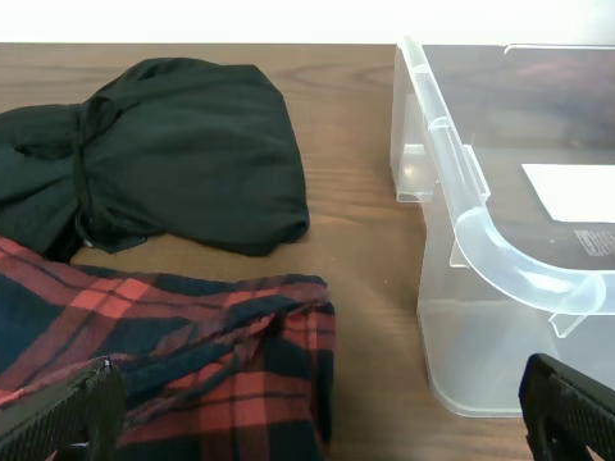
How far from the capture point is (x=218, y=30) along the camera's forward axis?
0.560 meters

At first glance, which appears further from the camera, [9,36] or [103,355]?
[9,36]

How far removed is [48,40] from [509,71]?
585mm

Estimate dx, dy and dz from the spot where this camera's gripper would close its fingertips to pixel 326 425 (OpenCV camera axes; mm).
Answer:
(9, 65, 115)

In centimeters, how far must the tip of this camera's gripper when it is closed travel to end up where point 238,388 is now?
10.5

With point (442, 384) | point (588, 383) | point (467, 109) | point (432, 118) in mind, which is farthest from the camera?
point (467, 109)

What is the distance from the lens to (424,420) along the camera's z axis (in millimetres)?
216

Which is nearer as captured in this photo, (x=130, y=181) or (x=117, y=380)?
(x=117, y=380)

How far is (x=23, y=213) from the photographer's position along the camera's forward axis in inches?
10.64

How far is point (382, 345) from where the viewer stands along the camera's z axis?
247mm

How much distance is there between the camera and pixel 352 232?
0.313 meters

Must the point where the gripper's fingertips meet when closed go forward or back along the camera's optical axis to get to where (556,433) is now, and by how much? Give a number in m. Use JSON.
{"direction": "back", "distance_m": 0.019}

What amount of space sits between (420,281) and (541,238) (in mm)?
100

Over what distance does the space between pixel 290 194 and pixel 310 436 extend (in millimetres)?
165

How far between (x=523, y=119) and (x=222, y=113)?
10.10 inches

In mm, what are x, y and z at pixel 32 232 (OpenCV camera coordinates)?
(-174, 1, 264)

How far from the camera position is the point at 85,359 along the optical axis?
20.0 cm

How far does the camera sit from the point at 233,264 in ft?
0.953

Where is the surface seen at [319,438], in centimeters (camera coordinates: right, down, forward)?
(0.5, 9.3, 18.5)

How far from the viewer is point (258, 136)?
31.5cm

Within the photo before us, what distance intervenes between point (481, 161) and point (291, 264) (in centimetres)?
19.4

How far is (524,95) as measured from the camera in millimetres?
341

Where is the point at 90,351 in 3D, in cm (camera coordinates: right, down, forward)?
(-10.5, 5.9, 20.2)

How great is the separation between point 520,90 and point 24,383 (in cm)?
38.7

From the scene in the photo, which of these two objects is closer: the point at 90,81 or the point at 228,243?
the point at 228,243

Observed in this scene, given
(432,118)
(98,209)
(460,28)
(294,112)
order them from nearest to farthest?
(432,118) < (98,209) < (294,112) < (460,28)

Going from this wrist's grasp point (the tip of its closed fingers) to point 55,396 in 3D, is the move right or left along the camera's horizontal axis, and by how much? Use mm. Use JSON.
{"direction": "left", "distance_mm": 48}
